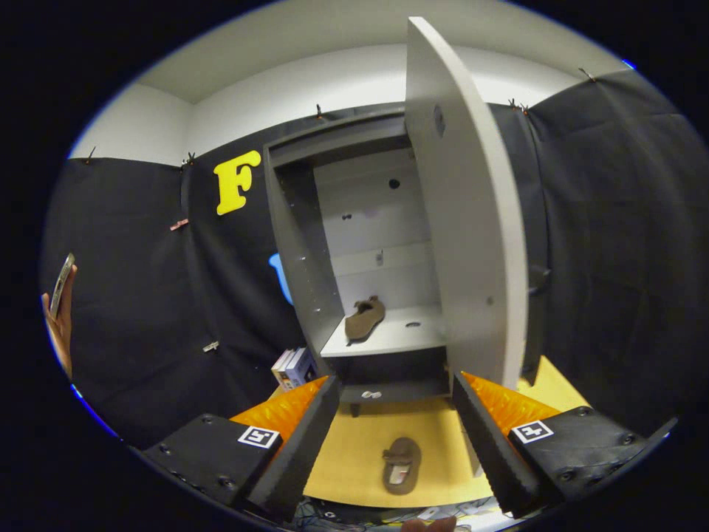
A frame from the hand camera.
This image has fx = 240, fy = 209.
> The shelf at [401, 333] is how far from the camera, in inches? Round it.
24 in
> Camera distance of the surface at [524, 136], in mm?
837 mm
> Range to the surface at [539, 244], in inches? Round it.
36 in
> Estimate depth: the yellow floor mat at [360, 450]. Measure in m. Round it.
0.50 m
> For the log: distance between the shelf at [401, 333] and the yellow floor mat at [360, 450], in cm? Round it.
44 cm
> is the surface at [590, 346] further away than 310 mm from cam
yes
